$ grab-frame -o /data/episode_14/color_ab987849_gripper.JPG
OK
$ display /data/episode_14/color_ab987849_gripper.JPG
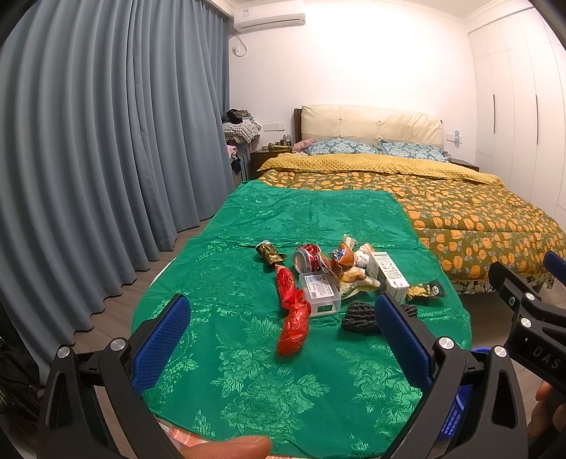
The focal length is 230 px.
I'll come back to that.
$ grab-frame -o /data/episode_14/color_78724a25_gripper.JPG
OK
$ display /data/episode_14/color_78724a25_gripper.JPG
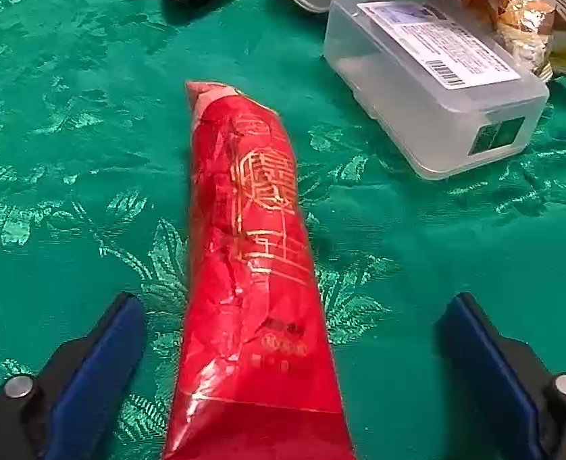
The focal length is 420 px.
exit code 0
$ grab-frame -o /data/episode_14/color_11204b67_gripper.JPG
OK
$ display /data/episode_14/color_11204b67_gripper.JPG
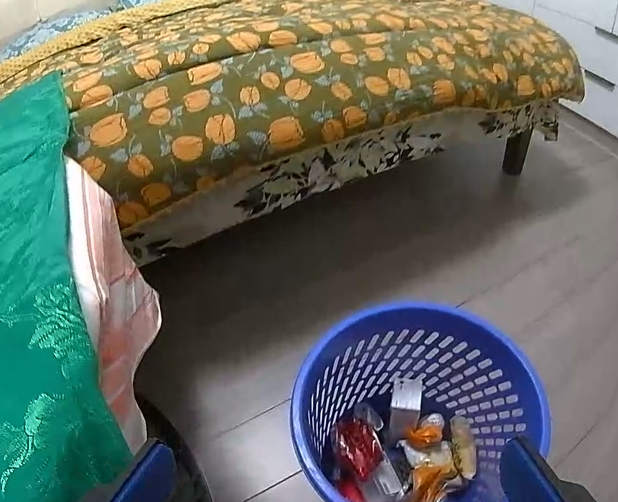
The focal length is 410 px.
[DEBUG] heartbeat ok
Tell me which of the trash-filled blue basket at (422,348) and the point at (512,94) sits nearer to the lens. The trash-filled blue basket at (422,348).
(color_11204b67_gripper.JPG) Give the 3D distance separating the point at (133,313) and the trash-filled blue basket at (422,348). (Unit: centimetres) Approx. 34.9 centimeters.
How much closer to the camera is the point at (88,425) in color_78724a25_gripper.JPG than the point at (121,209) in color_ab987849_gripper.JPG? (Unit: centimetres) 102.6 centimeters.
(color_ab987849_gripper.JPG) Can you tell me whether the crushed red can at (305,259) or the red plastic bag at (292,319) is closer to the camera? The red plastic bag.
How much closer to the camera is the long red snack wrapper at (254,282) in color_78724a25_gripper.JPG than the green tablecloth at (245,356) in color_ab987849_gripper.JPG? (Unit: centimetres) 20.7 centimeters.
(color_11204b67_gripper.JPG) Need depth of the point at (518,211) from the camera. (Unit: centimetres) Approx. 97.0 centimeters.
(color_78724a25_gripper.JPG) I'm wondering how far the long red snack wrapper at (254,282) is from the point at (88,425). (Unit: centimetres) Approx. 4.9 centimeters.
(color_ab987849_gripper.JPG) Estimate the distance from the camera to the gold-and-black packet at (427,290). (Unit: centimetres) Approx. 36.1 centimeters.
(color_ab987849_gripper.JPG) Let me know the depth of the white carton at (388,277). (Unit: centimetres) Approx. 36.7 centimeters.
